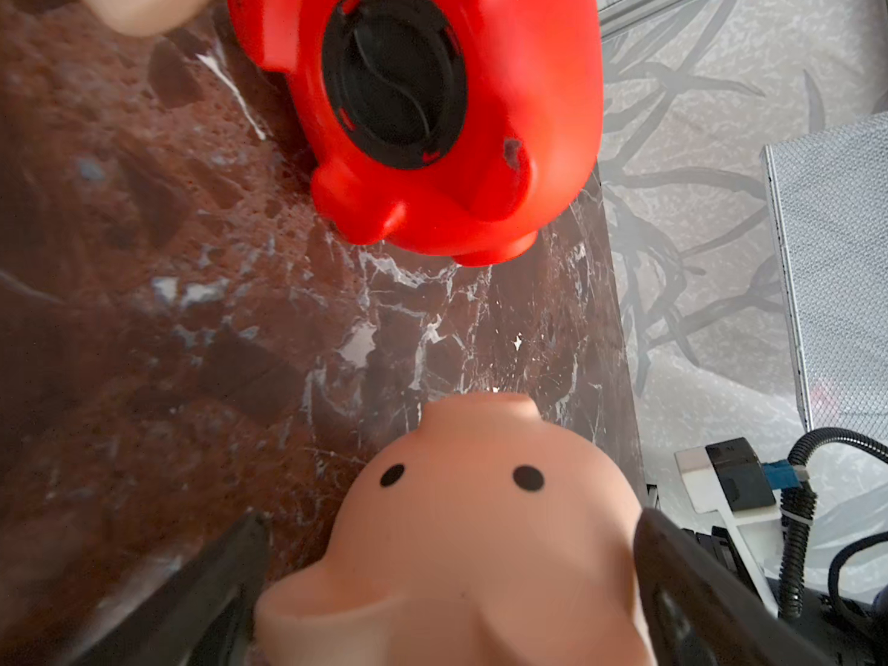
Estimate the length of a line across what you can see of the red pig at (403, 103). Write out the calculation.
True span ≈ 9.4 cm
Opposite edges: (293, 103), (603, 103)
Span in pixels = 603 − 293 = 310 px
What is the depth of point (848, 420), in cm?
54.5
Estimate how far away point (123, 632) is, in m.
0.06
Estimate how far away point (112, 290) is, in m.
0.10
